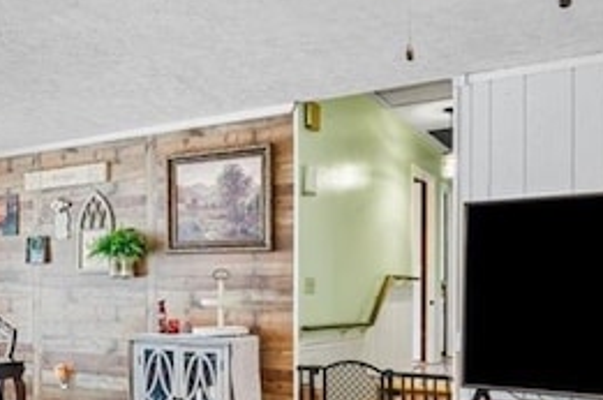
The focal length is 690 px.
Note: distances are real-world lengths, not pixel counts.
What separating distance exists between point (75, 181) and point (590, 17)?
138 inches

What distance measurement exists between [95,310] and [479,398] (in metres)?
2.90

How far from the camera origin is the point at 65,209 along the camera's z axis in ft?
16.8

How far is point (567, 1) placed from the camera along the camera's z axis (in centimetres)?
169

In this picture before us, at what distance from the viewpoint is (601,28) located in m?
3.35

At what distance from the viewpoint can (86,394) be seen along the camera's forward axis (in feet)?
16.1

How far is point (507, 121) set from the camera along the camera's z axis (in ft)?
12.5

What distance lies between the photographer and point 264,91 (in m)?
4.10

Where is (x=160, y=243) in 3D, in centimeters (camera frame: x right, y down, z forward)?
(-100, 31, 472)

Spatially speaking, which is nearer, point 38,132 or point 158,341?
point 158,341

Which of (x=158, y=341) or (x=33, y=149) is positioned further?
(x=33, y=149)

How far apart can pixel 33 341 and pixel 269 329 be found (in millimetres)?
2136

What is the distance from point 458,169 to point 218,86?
139 centimetres

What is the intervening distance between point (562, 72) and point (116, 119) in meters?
2.64

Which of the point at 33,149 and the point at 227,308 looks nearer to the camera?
the point at 227,308

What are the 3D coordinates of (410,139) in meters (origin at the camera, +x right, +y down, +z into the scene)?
(0.92, -0.49, 6.42)

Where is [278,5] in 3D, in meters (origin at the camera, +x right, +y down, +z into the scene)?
(-0.11, -0.76, 2.93)

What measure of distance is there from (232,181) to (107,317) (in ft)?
4.69

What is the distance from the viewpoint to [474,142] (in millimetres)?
3863

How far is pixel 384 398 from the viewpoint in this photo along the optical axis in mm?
3953

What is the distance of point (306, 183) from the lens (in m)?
4.42
